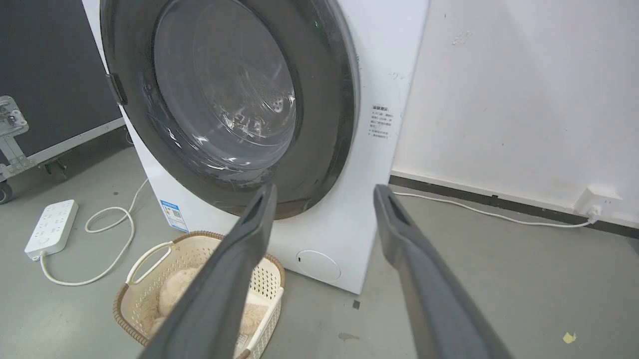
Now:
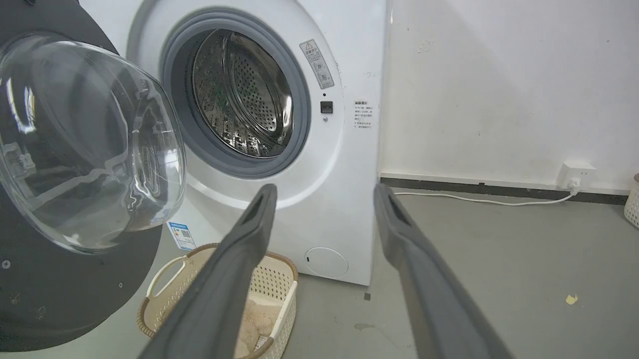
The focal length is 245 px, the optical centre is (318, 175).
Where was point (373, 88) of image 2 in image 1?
[398, 93]
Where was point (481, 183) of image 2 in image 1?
[494, 196]
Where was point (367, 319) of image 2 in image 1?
[352, 329]
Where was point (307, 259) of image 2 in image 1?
[299, 259]
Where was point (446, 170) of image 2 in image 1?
[460, 177]
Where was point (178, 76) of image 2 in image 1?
[175, 44]
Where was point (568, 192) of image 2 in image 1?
[586, 219]
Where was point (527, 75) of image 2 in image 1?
[570, 86]
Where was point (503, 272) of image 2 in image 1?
[503, 298]
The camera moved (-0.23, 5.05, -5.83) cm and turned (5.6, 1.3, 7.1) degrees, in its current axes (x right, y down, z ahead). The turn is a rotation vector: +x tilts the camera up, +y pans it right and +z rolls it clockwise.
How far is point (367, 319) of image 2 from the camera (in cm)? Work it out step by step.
Match in image 1: (352, 329)
Lens distortion: small
With the camera's turn undone = (352, 329) rotated by (-5.6, -1.3, -7.1) degrees = (370, 358)
Disparity in y = 358 - 319 = 39 px
Pixels from centre = 358 - 175 = 183 px
Depth = (focal length × move down - pixels from centre × move ahead) / disparity = (245 × 5.05 - 183 × (-5.83)) / 39 = (1237.25 - (-1066.89)) / 39 = 2304.14 / 39 = 59.1 cm
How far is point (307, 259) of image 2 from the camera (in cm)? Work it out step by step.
Match in image 1: (299, 259)
Lens distortion: small
With the camera's turn undone = (299, 259) rotated by (-5.6, -1.3, -7.1) degrees = (305, 289)
Disparity in y = 289 - 259 = 30 px
Pixels from centre = 289 - 175 = 114 px
Depth = (focal length × move down - pixels from centre × move ahead) / disparity = (245 × 5.05 - 114 × (-5.83)) / 30 = (1237.25 - (-664.62)) / 30 = 1901.87 / 30 = 63.4 cm
